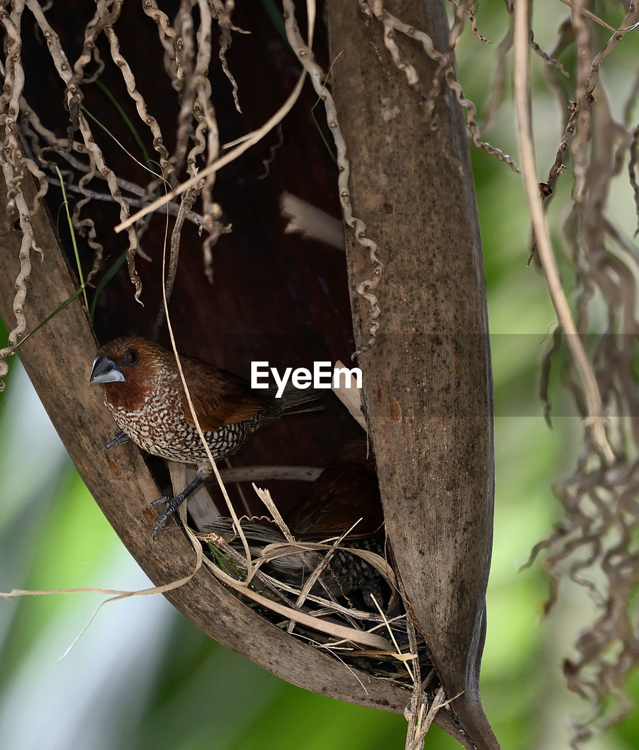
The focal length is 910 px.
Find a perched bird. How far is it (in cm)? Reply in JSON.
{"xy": [170, 410], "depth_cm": 38.3}
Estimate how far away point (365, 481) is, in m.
0.41
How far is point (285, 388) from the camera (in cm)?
42.7
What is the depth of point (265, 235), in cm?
43.5
